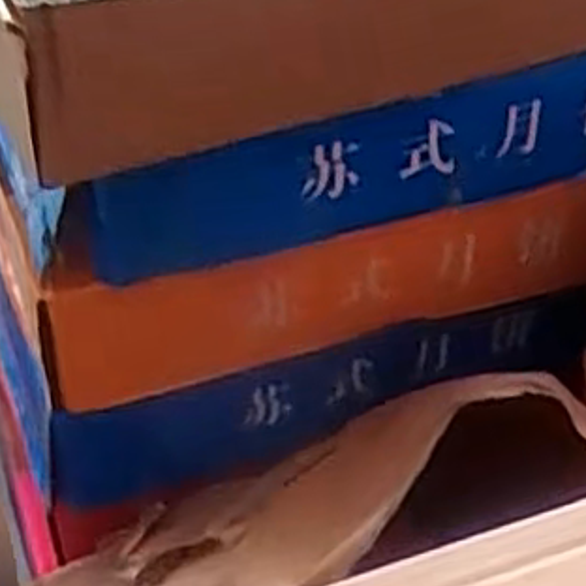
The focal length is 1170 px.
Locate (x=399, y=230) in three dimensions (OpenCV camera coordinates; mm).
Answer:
(67, -40, 735)

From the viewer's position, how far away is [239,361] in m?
0.743

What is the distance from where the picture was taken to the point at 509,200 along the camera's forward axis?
75.8cm

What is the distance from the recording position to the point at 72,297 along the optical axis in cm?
66.5

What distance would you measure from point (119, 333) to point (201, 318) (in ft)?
0.158

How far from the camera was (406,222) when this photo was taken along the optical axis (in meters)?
0.734

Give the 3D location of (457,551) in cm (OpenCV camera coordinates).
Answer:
(5.7, 8.9, 40.0)

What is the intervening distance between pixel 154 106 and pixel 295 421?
302 mm

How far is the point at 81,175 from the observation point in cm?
58.8

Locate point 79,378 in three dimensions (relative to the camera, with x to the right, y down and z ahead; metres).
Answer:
(-0.123, 0.050, 0.696)

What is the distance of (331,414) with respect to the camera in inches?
32.10

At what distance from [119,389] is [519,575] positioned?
1.195 ft

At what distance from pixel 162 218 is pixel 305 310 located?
13.7cm

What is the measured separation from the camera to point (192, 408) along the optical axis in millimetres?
780

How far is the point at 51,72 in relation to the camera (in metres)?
0.544

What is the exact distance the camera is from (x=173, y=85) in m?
0.574
